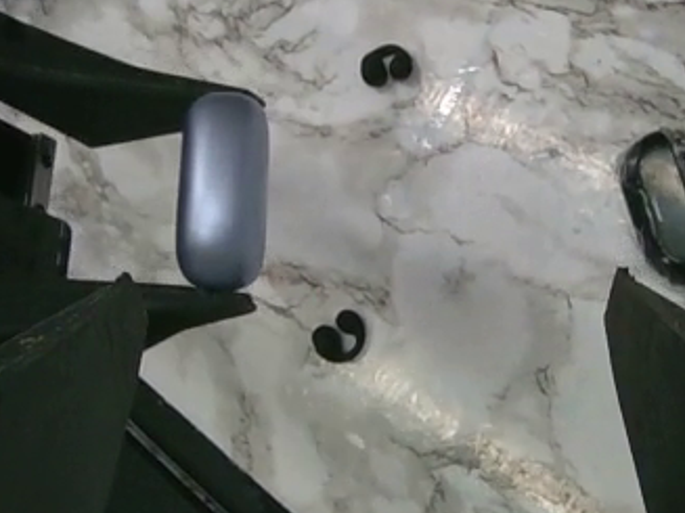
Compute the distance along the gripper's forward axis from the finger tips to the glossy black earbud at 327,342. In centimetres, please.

Roughly 12.0 centimetres.

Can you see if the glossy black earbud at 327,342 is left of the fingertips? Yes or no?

yes

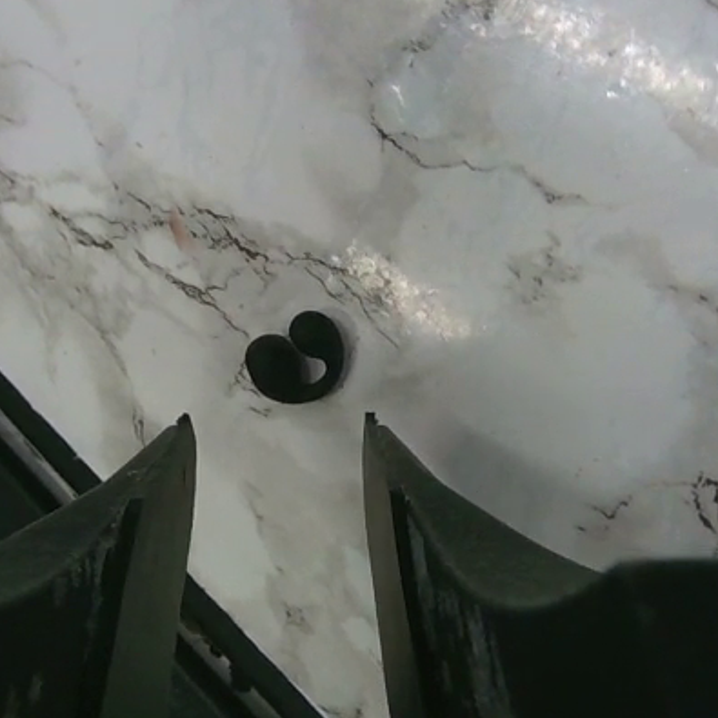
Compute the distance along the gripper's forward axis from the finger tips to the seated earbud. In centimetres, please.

Roughly 4.2 centimetres.

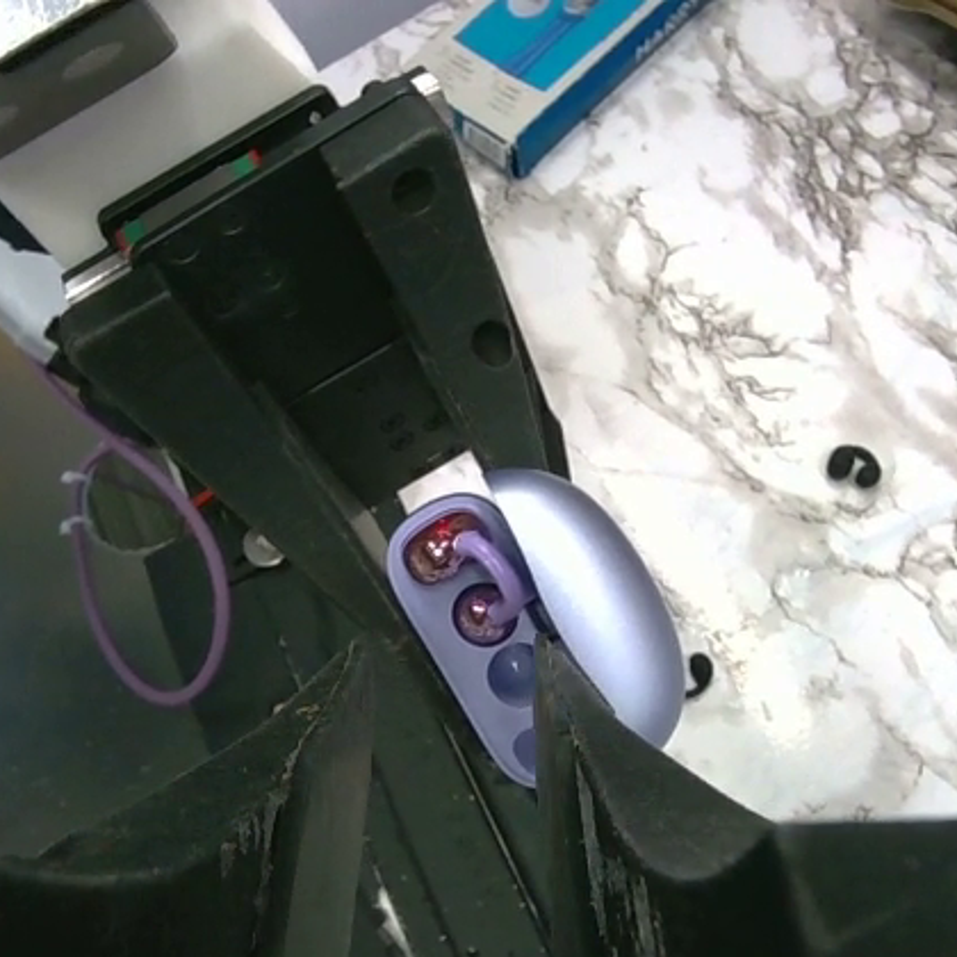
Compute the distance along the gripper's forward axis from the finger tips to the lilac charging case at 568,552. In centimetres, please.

Roughly 2.0 centimetres.

